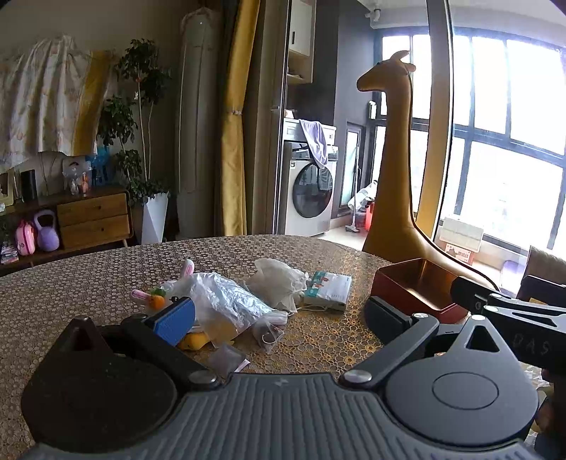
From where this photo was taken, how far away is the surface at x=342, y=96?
approximately 7.2 feet

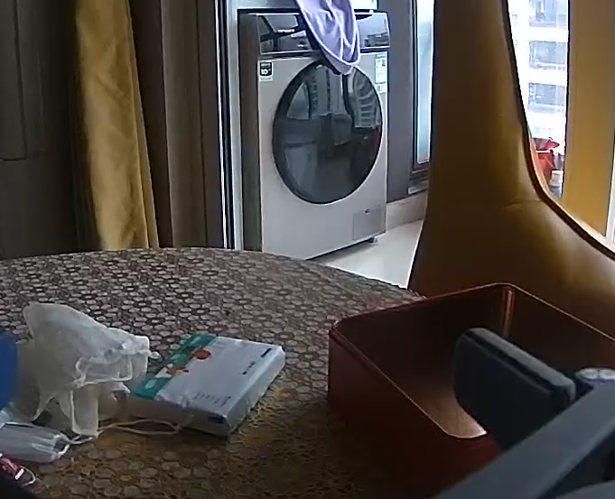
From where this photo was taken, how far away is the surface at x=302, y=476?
approximately 1.4 feet

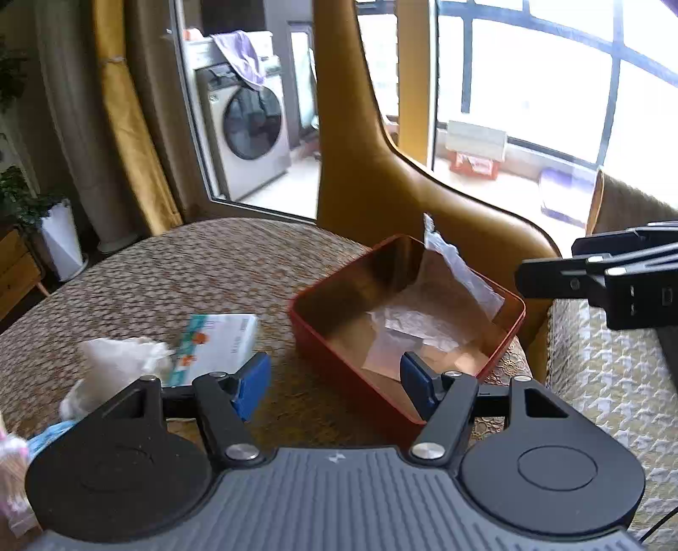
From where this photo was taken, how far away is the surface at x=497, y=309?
approximately 1.0 feet

